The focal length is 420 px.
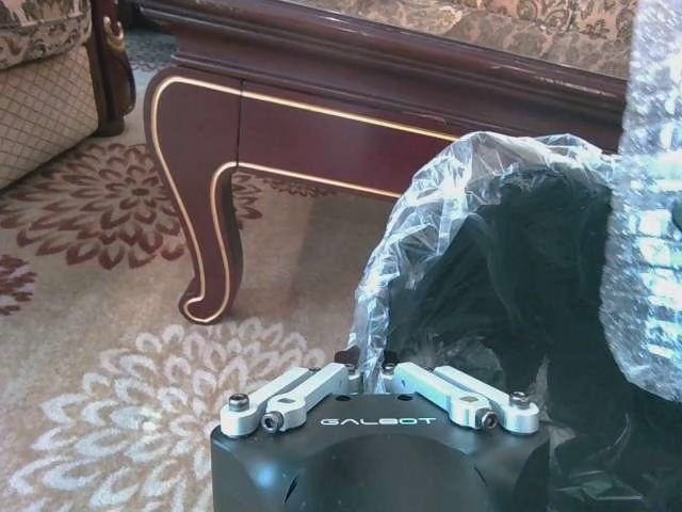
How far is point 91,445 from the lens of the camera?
0.555 metres

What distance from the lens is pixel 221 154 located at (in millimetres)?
555

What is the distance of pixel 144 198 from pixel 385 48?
2.626 feet

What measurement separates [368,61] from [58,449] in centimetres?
61.4

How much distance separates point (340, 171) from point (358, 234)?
0.520 metres

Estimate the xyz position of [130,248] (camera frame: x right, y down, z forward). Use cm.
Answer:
(-44.6, -2.9, 88.2)

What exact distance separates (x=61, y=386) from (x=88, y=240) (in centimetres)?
36.5

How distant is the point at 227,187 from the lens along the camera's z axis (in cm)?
61.6

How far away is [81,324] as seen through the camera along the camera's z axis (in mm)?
704

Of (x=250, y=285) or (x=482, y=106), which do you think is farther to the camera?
(x=250, y=285)

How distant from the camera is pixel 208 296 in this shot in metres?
0.722

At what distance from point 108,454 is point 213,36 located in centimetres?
53.6

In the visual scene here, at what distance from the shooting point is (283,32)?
42.6 cm

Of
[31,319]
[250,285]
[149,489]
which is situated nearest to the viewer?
[149,489]

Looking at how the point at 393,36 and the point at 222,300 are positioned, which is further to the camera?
the point at 222,300

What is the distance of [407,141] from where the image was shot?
510 mm

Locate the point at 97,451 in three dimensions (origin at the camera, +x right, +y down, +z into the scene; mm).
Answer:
(-323, 251, 550)

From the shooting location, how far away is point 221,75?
481 millimetres

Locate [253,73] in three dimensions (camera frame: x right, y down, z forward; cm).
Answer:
(-10.1, -21.5, 47.6)

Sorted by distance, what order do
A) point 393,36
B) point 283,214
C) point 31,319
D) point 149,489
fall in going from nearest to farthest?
point 393,36 < point 149,489 < point 31,319 < point 283,214

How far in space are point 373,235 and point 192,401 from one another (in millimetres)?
604

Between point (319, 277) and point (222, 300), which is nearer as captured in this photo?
point (222, 300)

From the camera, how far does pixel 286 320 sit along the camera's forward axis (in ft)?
2.638
